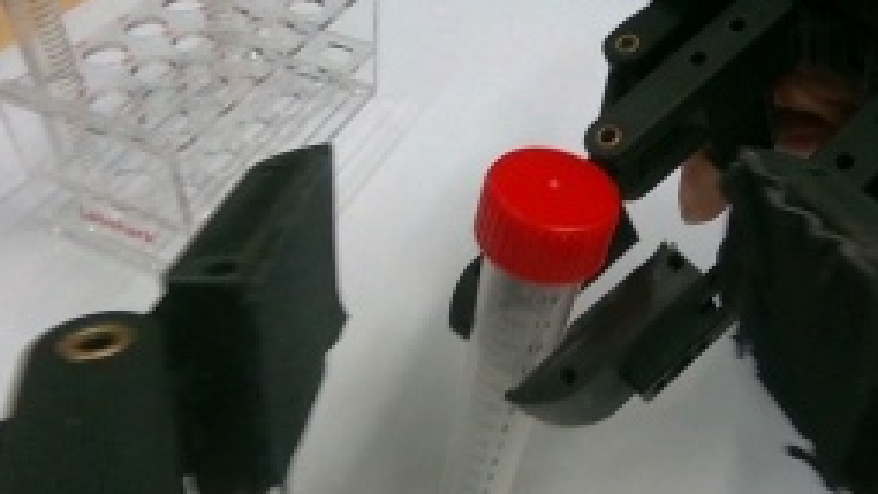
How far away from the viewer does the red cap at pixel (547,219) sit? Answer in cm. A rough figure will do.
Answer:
Approximately 11 centimeters
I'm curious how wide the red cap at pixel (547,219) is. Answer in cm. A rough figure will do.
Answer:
Approximately 2 centimeters
